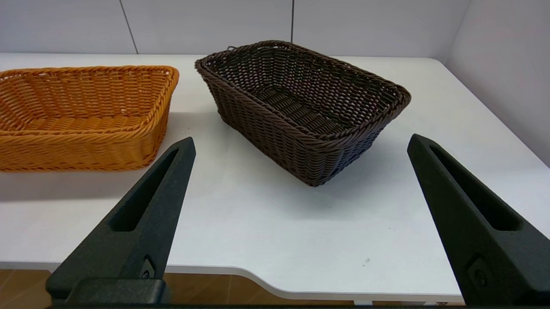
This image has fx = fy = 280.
Locate the orange basket with one point. Format: JSON
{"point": [81, 116]}
The spot at (99, 287) — depth? (in cm) Format: JSON
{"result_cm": 6}
Where in the image do you see the dark brown basket, and how far from the camera (in cm)? Format: JSON
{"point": [300, 107], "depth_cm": 47}
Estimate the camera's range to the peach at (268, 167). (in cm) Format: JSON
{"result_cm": null}
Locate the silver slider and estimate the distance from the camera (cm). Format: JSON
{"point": null, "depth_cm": null}
